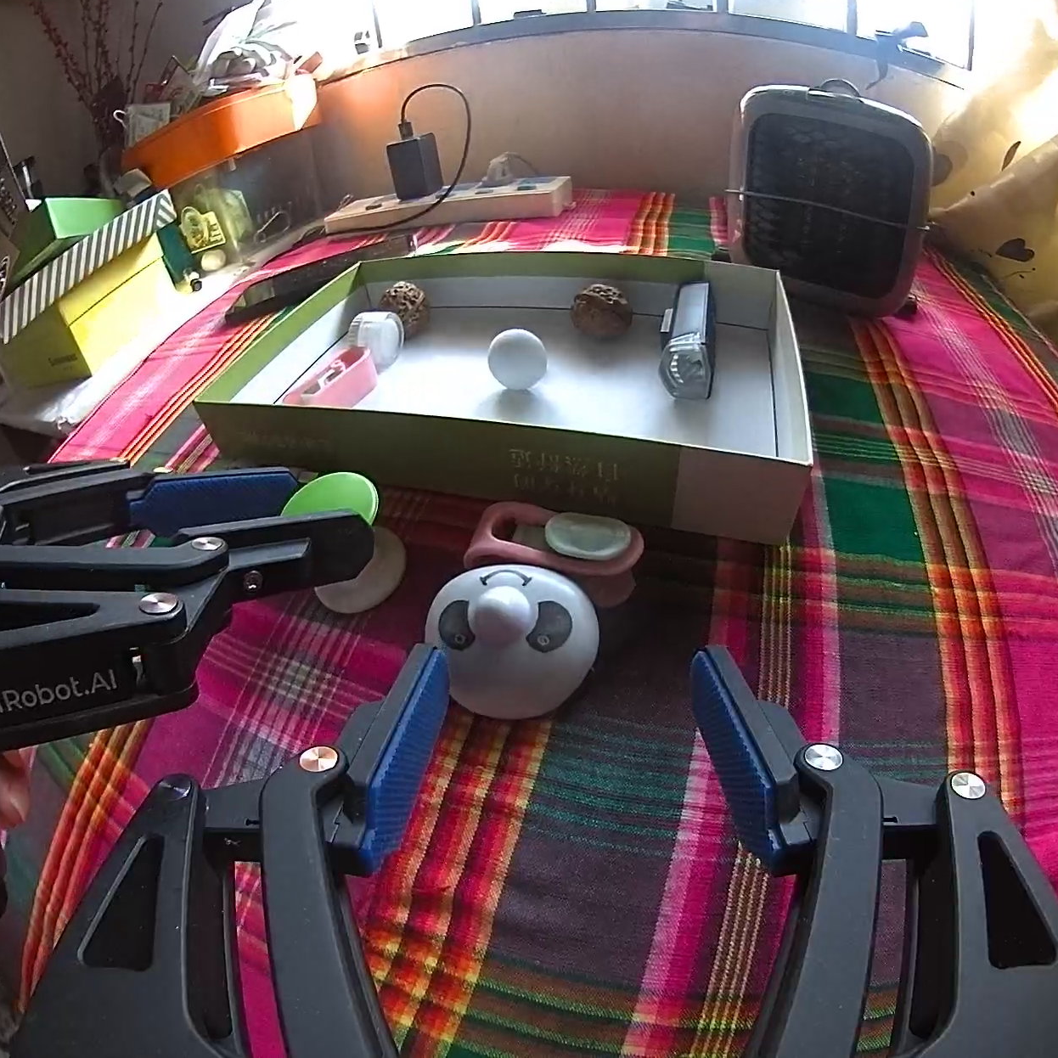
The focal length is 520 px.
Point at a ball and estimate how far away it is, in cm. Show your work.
Pixel: (519, 358)
Endpoints: (487, 359), (547, 359)
Size in pixels = 547 - 487 = 60 px
Actual size ≈ 2.5 cm
Depth = focal length * actual size / size in pixels = 520 * 2.5 / 60 = 21.7 cm
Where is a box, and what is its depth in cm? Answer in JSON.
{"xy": [594, 439], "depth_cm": 14.3}
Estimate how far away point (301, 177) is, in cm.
51.6
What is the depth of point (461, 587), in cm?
13.3
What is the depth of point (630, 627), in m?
0.144
